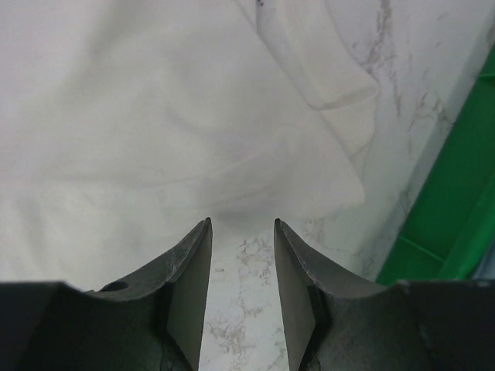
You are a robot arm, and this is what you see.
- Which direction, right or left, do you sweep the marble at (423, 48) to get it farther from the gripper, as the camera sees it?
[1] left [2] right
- 2
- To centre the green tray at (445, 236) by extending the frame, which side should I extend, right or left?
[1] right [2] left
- 1
